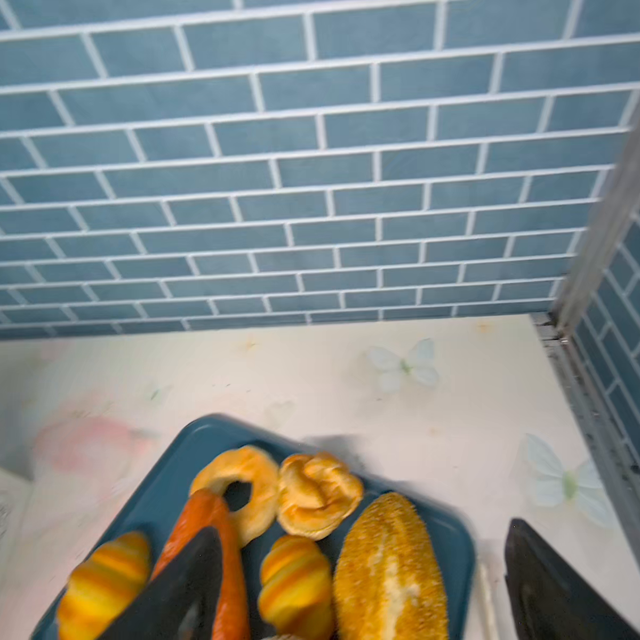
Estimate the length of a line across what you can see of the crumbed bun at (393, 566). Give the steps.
Physical size ≈ 9.3 cm
Edges: (336, 566), (438, 566)
Apparent size = 438 − 336 = 102 px
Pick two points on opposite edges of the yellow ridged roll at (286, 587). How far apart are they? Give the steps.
Physical size ≈ 6.3 cm
Edges: (262, 587), (331, 587)
Apparent size = 331 − 262 = 69 px
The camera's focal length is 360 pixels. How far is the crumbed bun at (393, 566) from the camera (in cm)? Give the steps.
Depth = focal length × physical size / apparent size = 360 × 9.3 / 102 = 32.8 cm
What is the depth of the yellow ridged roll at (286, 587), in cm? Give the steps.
Depth = focal length × physical size / apparent size = 360 × 6.3 / 69 = 32.9 cm
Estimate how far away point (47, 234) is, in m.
0.49
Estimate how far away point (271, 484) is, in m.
0.40
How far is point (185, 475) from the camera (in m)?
0.45
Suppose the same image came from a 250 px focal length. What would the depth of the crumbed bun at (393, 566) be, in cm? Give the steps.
Depth = focal length × physical size / apparent size = 250 × 9.3 / 102 = 22.8 cm
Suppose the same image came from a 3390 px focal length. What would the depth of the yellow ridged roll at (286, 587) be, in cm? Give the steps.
Depth = focal length × physical size / apparent size = 3390 × 6.3 / 69 = 309.5 cm
